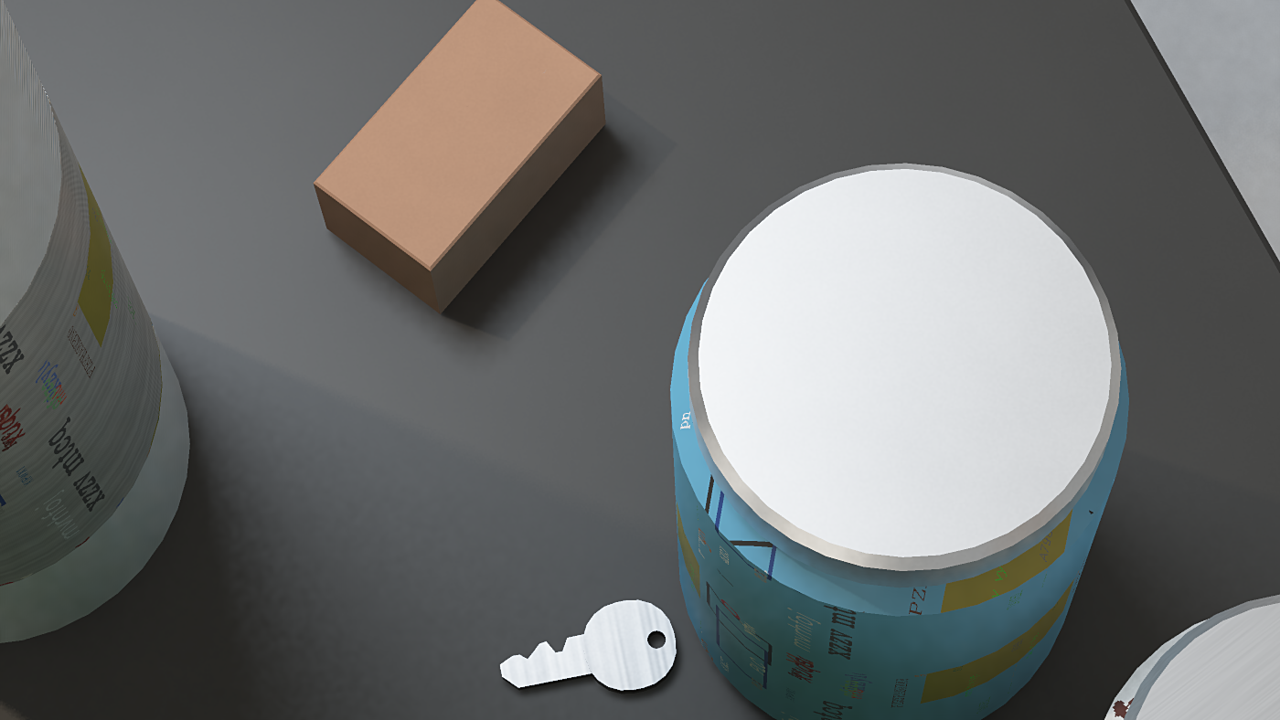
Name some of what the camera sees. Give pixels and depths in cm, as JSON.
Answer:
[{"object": "key", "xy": [603, 652], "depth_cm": 73.7}]

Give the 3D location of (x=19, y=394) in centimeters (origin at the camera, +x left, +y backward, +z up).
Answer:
(11.4, -63.0, -0.6)

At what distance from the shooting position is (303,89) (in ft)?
2.581

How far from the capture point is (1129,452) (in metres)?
0.752

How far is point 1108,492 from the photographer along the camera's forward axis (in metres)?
0.636

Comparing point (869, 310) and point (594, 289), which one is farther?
point (594, 289)

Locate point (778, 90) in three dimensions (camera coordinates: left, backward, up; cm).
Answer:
(-3.2, -78.4, 6.2)

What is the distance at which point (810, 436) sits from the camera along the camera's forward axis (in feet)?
2.025

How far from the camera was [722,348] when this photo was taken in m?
0.623

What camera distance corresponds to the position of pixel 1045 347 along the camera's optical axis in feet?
2.040

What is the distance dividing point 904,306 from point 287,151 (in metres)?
0.206

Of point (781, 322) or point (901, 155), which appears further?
point (901, 155)

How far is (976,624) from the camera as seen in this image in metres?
0.641

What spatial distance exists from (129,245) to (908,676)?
21.7 centimetres

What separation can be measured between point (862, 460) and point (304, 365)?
18.9cm

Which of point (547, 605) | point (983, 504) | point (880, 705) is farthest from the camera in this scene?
point (547, 605)

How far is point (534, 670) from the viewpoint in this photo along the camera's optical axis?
2.416ft

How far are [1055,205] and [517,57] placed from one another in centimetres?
12.6
